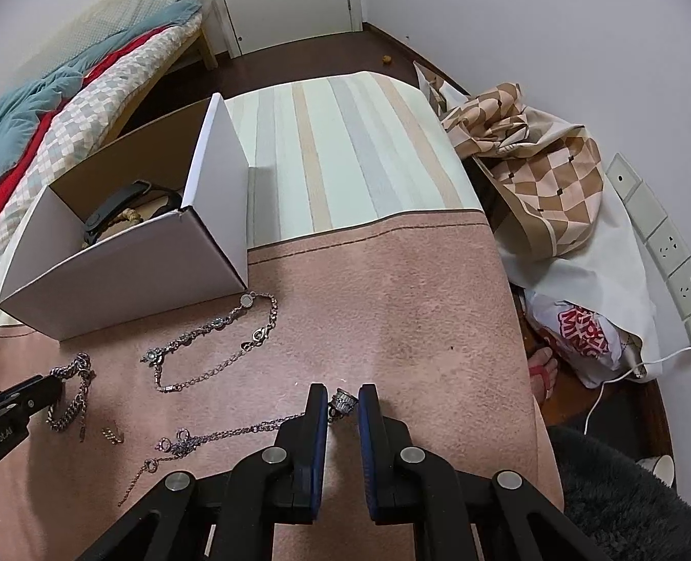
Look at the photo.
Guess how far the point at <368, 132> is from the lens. 23.7 cm.
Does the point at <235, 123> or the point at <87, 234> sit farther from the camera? The point at <235, 123>.
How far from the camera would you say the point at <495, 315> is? 15.3 cm.
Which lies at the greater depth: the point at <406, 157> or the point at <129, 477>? The point at <406, 157>.
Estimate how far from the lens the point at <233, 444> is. 13.0 cm.
